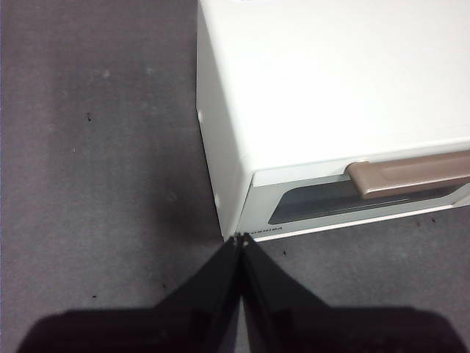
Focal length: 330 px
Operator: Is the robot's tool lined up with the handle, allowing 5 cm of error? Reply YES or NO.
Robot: NO.
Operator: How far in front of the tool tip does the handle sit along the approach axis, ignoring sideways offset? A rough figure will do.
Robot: About 12 cm.
